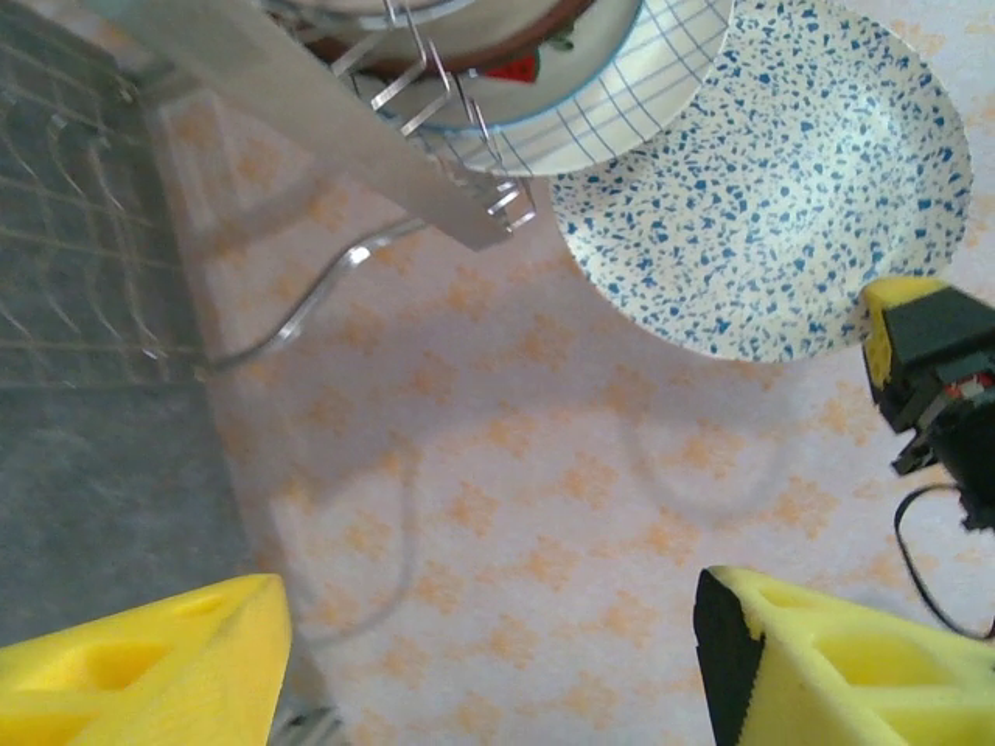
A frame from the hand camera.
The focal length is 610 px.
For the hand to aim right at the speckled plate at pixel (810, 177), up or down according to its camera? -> Up.
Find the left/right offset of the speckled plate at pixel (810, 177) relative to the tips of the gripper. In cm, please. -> Right: 19.2 centimetres.
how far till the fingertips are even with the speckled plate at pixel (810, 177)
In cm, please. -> 32.4 centimetres.
